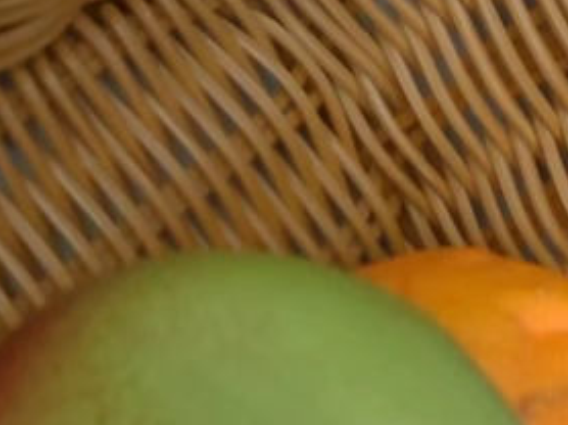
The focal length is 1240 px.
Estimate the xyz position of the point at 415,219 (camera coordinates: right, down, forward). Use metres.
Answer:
(0.023, 0.001, 0.217)

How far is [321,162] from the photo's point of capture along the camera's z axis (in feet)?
0.693

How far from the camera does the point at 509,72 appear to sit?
0.657 feet

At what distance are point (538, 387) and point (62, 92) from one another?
84 mm

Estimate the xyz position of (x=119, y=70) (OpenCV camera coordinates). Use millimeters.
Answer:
(-25, -22, 194)

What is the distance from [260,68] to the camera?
20.8cm

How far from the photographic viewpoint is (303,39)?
20.6 centimetres

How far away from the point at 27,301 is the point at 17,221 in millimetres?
12

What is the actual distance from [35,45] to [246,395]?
96 millimetres

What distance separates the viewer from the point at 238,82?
0.669 ft

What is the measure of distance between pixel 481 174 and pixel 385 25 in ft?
0.099

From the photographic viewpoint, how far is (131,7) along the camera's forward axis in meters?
0.195

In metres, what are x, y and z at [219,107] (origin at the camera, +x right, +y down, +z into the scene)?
(-0.010, -0.017, 0.203)

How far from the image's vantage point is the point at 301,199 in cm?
21.0

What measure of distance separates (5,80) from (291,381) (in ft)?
0.329

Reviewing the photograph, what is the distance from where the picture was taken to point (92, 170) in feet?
0.637

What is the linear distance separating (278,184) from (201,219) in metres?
0.015

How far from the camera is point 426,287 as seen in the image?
18.8 centimetres
